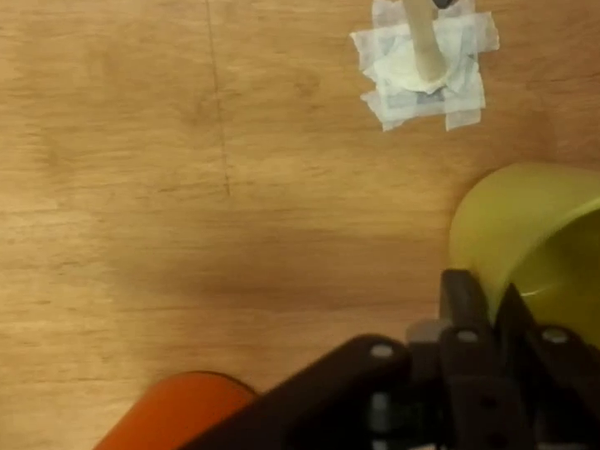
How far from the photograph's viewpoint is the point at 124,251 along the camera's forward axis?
0.785 feet

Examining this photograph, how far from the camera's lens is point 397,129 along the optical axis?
0.22m

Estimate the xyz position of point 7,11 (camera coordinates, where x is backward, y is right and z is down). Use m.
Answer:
(-0.217, -0.097, -0.072)

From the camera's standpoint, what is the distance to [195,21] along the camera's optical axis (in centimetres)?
21.2

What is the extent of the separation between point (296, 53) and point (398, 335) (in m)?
0.12

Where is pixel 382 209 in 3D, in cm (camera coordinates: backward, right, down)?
(-22.6, 3.1, -0.6)

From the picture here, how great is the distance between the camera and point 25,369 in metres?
0.26

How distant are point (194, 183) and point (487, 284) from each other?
0.396ft

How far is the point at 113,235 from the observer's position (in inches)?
9.36

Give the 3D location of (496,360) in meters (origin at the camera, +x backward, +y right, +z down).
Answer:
(-0.115, 0.038, 0.027)

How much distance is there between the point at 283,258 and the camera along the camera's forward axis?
235mm

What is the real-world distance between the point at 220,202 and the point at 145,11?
0.228 feet

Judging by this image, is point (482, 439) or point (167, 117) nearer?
point (482, 439)

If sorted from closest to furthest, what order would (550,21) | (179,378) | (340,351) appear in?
1. (340,351)
2. (550,21)
3. (179,378)

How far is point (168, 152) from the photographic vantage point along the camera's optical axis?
22.6cm

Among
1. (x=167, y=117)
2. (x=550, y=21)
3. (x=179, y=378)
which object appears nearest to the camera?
(x=550, y=21)

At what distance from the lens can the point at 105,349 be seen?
9.94 inches

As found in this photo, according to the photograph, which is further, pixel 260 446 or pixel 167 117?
pixel 167 117

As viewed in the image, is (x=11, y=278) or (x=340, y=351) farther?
(x=11, y=278)

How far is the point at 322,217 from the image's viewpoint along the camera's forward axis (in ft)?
0.75

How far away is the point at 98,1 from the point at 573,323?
0.638ft

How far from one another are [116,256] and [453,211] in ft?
0.42

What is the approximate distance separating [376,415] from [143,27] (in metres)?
0.16
